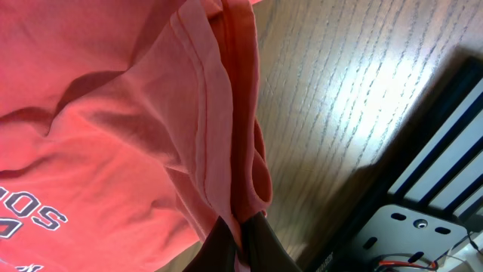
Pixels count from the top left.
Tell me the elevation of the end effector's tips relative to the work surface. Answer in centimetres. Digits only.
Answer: 10.6
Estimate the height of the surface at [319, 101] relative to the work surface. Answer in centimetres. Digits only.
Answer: 0.0
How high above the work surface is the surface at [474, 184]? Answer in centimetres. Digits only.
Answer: 2.0
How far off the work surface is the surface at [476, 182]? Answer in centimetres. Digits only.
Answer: 1.9
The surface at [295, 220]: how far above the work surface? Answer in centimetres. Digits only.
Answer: 0.0
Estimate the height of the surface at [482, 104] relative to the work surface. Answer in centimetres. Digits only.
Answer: 1.9
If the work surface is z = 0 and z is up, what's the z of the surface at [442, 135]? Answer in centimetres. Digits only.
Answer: 1.9
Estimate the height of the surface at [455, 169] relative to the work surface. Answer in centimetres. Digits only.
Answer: 2.0
